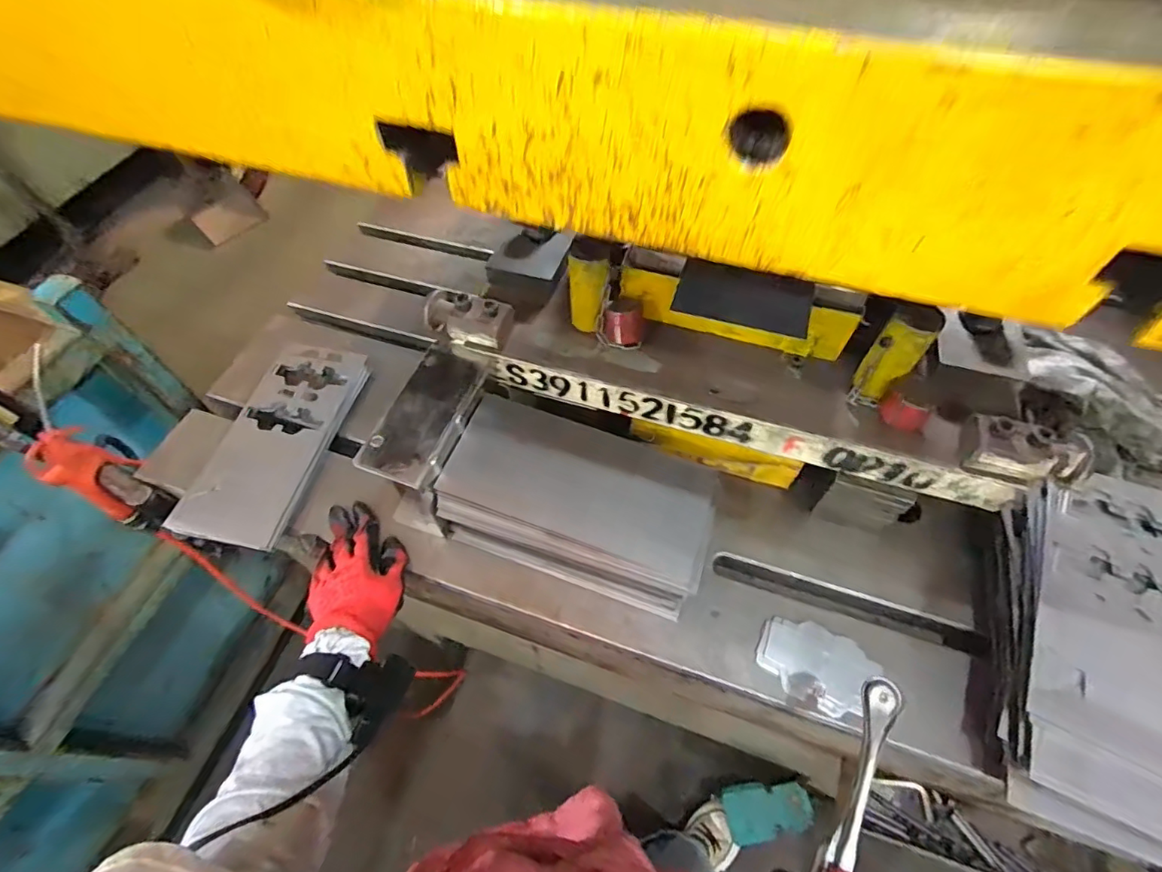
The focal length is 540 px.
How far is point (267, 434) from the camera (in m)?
0.643
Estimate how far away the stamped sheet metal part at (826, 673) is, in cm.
51.2
